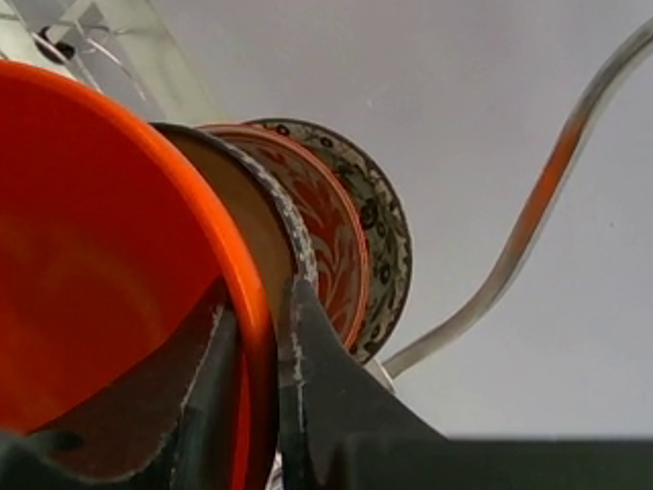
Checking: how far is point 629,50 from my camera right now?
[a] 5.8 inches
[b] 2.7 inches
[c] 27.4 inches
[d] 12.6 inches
d
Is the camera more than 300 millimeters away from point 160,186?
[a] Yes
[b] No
b
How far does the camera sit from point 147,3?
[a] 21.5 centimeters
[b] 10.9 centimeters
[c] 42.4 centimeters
c
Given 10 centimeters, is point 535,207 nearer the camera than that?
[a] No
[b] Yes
a
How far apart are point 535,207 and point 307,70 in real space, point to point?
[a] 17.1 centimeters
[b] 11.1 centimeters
a
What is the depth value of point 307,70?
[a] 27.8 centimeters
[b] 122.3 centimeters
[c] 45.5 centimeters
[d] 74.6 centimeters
c
